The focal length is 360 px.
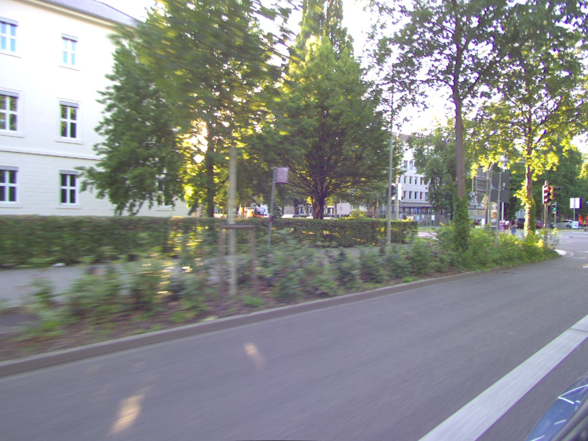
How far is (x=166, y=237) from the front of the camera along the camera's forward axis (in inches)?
459

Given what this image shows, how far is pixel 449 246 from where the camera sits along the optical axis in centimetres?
1124

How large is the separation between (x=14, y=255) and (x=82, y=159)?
52.3ft

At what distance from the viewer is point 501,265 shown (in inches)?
461

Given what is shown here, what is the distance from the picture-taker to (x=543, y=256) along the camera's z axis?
14.3m

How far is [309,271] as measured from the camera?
7.12m

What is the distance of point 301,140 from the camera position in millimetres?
15364

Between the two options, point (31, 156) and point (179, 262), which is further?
point (31, 156)

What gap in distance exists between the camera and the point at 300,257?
7937 mm

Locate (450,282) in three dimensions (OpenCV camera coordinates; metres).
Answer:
(3.66, 1.41, 8.79)

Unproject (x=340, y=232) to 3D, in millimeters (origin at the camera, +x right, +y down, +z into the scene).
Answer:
(2032, 489, 16265)

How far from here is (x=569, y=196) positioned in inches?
2017

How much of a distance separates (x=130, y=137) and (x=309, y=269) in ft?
31.1

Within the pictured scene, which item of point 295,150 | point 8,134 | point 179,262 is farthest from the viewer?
point 8,134

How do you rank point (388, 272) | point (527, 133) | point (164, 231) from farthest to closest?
1. point (527, 133)
2. point (164, 231)
3. point (388, 272)

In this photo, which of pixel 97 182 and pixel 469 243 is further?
pixel 97 182

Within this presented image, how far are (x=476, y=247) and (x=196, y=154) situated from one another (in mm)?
9648

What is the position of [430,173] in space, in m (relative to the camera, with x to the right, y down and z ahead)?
(22.70, -7.61, 62.04)

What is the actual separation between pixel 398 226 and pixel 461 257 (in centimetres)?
852

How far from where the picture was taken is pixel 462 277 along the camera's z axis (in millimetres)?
9719

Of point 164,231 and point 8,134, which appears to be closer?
point 164,231

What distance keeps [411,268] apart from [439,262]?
33.8 inches

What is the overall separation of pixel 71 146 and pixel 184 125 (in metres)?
20.5
